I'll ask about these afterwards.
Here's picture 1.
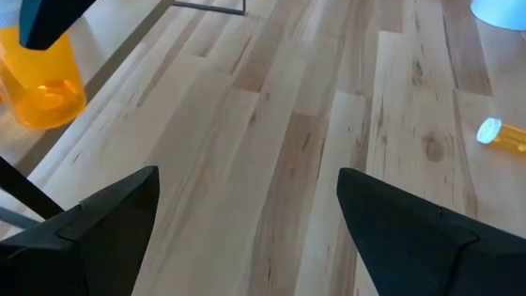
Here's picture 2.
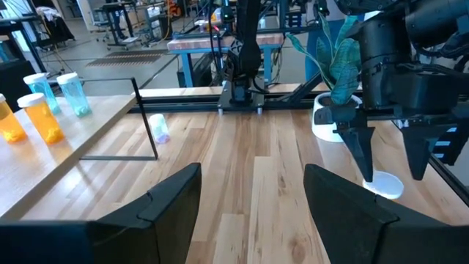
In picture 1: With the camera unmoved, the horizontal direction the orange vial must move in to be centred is left.
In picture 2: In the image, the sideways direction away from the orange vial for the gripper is right.
